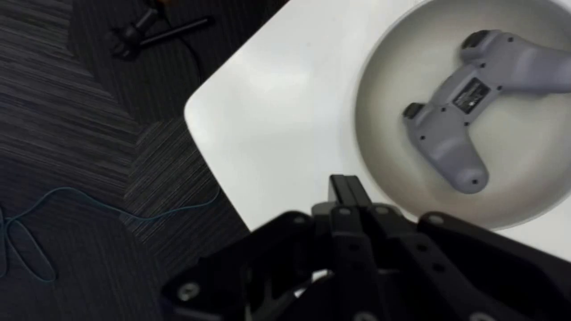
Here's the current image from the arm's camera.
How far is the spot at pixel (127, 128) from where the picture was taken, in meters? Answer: 1.151 m.
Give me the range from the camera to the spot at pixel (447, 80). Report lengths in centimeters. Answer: 31.5 cm.
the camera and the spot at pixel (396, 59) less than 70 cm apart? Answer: Yes.
